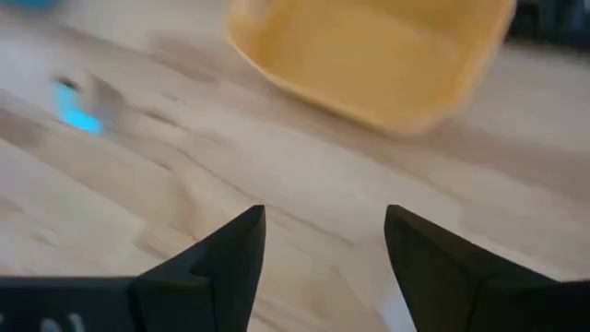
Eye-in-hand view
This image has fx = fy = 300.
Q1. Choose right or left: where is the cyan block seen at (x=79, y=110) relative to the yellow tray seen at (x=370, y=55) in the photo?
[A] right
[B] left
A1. B

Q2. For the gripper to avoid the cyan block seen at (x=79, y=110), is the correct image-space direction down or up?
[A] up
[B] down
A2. B

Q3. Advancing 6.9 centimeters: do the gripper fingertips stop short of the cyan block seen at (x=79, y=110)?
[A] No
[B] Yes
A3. B

